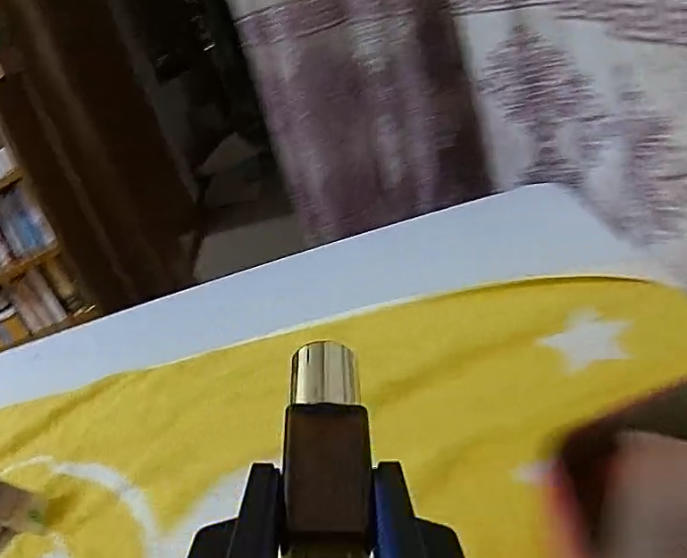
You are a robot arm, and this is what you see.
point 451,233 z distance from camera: 521 millimetres
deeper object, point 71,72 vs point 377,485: point 71,72
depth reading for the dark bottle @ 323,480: 110 millimetres
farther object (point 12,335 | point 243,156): point 243,156
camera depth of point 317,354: 138 millimetres
